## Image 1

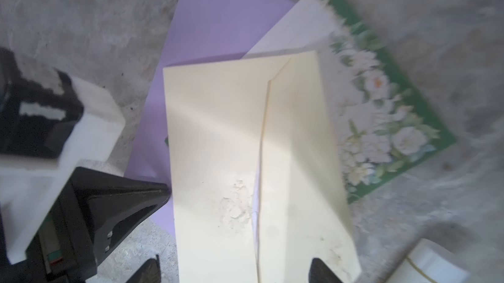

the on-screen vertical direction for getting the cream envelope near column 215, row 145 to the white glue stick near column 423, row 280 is down
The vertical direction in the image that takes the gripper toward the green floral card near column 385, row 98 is up.
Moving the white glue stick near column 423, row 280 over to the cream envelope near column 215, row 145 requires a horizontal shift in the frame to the left.
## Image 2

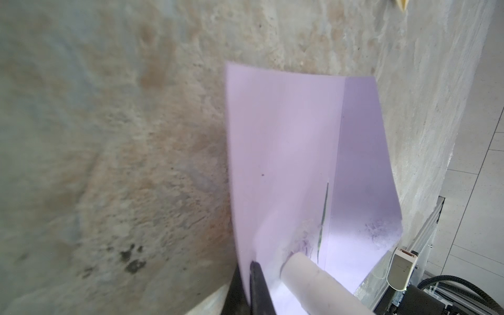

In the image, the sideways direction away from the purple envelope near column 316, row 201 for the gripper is left.
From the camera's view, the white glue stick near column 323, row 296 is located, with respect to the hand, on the right.
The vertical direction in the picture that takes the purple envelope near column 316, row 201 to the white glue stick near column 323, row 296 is down.
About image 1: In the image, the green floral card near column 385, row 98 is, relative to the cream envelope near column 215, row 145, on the right.
